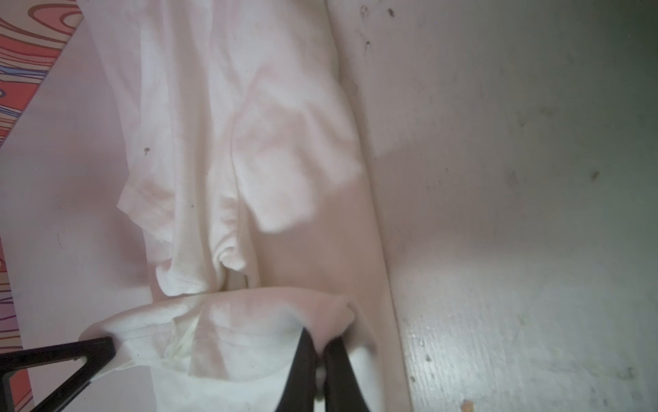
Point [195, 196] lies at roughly 149 mm from the camera.
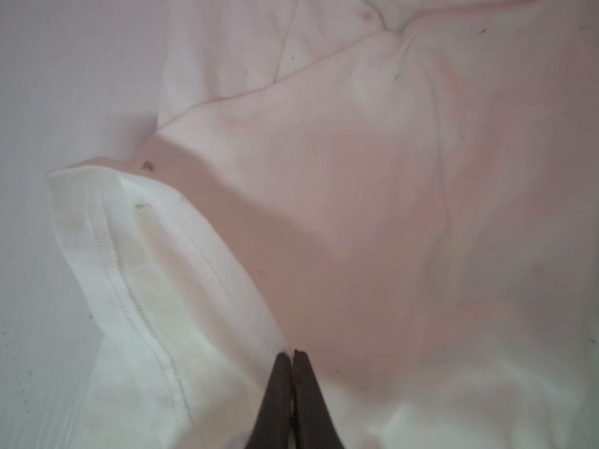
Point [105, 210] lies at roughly 117 mm from the camera.
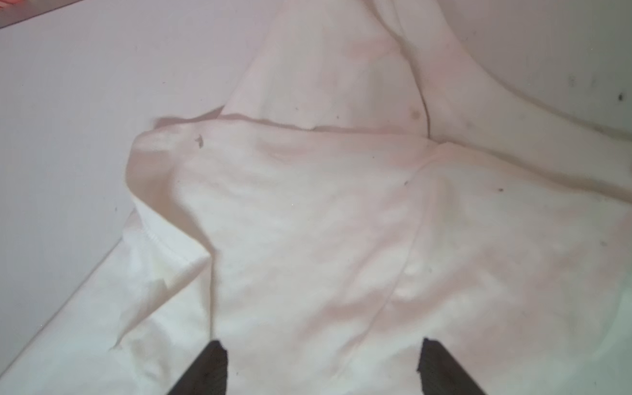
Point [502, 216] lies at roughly 165 mm from the camera.
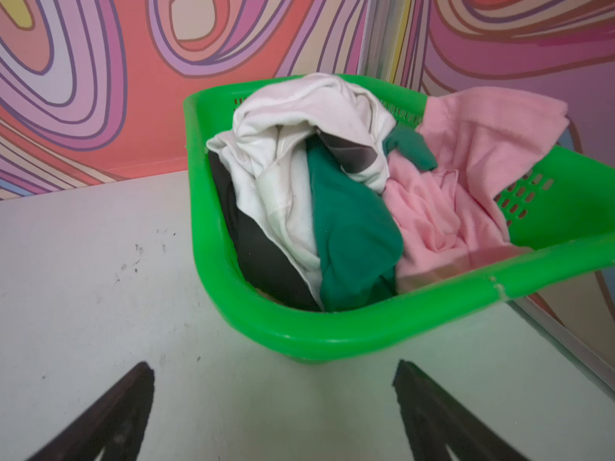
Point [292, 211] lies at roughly 158 mm from the camera.
